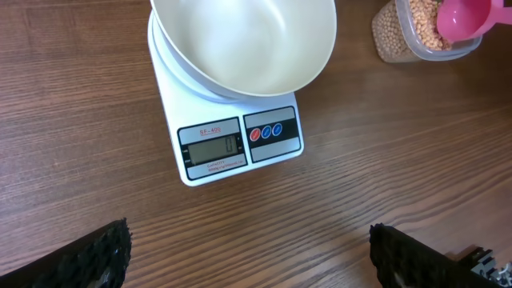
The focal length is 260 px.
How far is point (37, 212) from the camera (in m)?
0.23
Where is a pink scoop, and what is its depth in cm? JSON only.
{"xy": [468, 17], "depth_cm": 32.2}
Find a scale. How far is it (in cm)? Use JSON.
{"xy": [235, 135], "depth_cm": 28.5}
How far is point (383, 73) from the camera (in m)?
0.41
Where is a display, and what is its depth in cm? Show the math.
Pixel: (206, 151)
Endpoints: (189, 155), (236, 144)
Size in pixels = √((236 − 189)² + (155 − 144)²) = 48 px
Actual size ≈ 5.1 cm
Distance = focal length × actual size / size in pixels = 260 × 5.1 / 48 = 27.6 cm
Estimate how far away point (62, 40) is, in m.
0.25
